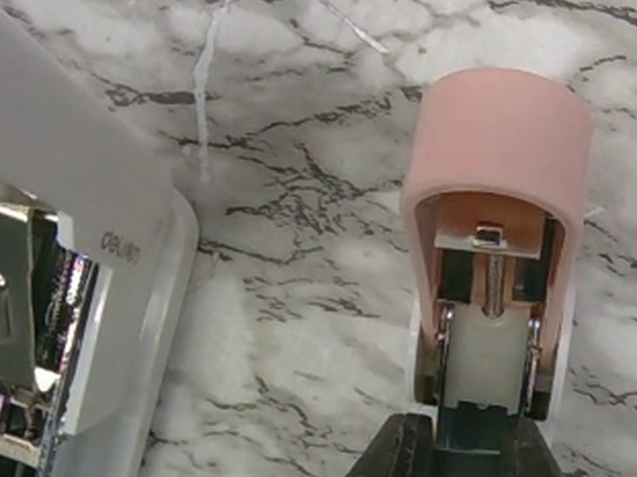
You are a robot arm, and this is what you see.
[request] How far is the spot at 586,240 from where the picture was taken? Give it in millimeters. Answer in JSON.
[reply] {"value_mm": 163}
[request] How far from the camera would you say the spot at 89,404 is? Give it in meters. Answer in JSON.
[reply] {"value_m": 0.163}
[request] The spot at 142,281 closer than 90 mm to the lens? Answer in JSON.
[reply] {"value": false}
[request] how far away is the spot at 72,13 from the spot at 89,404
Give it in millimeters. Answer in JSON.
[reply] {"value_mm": 74}
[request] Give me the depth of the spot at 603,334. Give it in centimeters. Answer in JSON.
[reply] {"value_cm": 16.4}
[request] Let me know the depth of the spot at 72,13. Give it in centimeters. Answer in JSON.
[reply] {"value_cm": 18.3}
